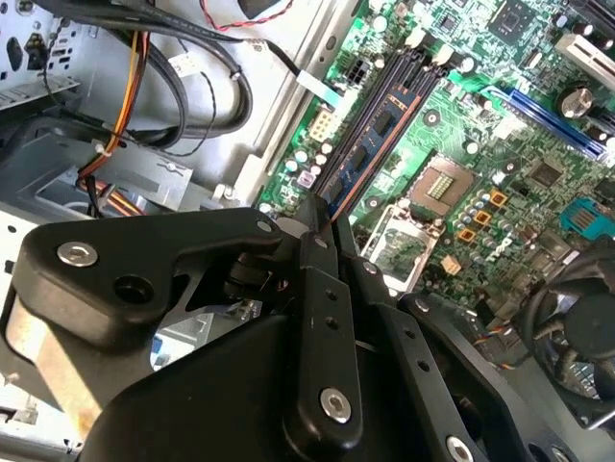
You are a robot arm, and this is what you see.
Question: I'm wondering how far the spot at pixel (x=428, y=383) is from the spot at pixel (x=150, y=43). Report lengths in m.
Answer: Around 0.232 m.

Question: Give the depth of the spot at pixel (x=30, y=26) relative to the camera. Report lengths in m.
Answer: It's about 0.196 m away.

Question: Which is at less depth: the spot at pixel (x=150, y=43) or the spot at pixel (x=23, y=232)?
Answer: The spot at pixel (x=23, y=232).

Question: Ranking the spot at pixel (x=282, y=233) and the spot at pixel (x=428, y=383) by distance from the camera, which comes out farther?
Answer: My answer is the spot at pixel (x=282, y=233).

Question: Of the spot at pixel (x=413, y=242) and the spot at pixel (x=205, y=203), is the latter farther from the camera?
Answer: no

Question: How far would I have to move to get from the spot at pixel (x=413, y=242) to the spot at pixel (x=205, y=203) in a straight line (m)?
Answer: Estimated: 0.171 m.

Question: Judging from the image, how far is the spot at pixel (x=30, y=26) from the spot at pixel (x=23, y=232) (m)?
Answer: My estimate is 0.127 m.

